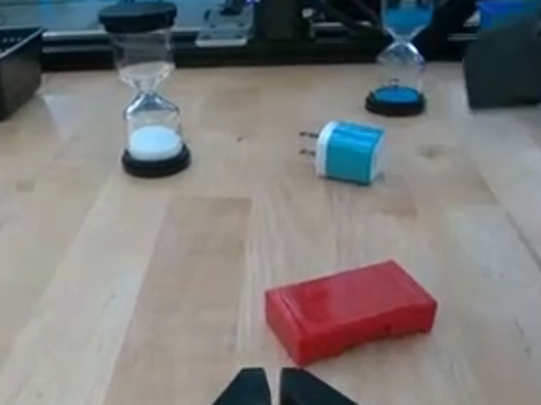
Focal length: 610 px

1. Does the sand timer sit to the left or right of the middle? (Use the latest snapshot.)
Left
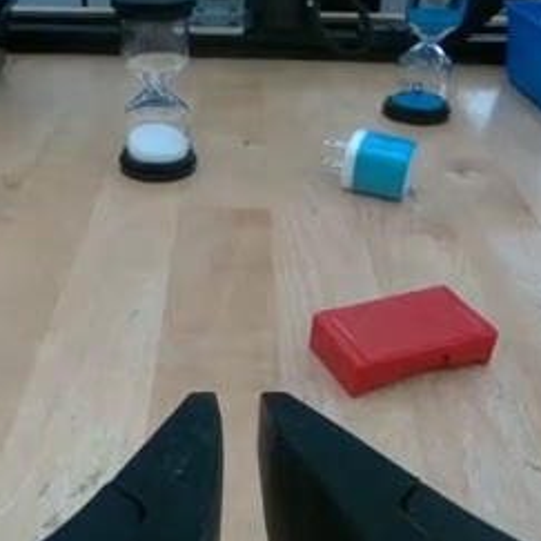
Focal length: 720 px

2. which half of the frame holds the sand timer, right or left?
Left
